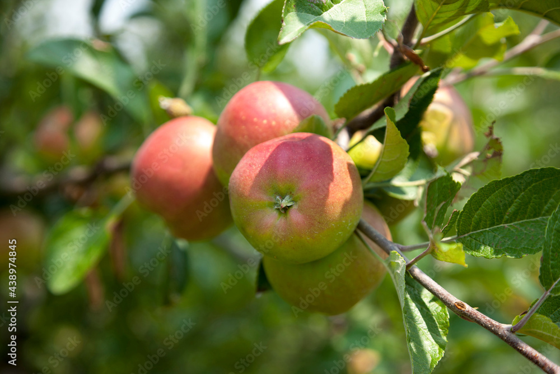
Query: Say the depth of the ripe apple near 296,197. No need to be exact.
Result: 0.27 m.
Query: Say the depth of the spot at 185,176. No need to be exact.
Result: 0.36 m.
Query: Say the depth of the spot at 461,125. No need to be exact.
Result: 0.36 m.
Query: Say the depth of the spot at 175,132. No need to be exact.
Result: 0.37 m.
Query: Say the depth of the spot at 441,152. No need to be exact.
Result: 0.36 m.
Query: Length of the straight line joining the ripe apple near 296,197 and the spot at 461,125? No need to be exact.
Result: 0.15 m.
